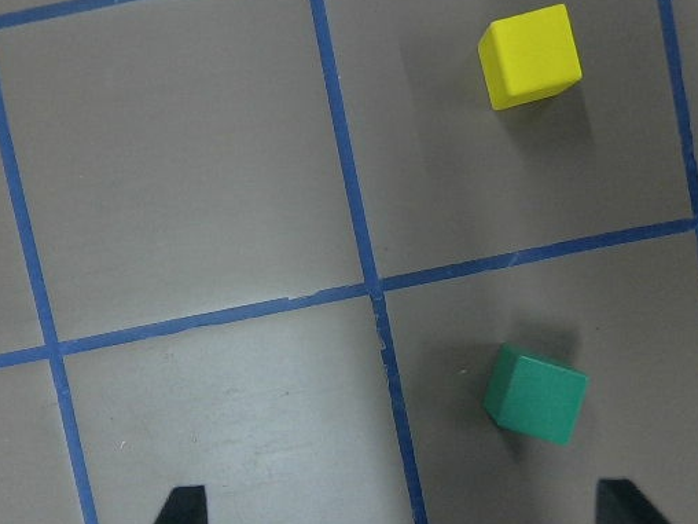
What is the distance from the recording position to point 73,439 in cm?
46.6

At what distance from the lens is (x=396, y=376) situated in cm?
46.5

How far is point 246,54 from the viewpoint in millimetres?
455

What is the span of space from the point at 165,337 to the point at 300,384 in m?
0.104

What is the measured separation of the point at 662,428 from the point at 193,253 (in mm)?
367

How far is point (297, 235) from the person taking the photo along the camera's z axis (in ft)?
1.510

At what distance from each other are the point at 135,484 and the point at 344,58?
1.133 ft

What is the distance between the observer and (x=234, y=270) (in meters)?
0.461

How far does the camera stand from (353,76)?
0.456 m

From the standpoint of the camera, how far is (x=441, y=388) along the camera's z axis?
18.32 inches

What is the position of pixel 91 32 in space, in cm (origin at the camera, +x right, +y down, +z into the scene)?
(-18.3, -16.3, 45.3)

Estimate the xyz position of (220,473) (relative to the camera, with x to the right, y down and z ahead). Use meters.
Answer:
(-0.094, 0.156, 0.467)

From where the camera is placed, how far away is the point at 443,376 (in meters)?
0.465

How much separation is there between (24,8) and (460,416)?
1.406 feet

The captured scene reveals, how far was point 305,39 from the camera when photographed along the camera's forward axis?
1.492ft

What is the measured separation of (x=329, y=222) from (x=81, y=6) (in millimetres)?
233

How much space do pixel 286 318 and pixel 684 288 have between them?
29.1 cm

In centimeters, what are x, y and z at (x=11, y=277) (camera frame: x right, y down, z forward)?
(-24.4, 1.1, 46.0)
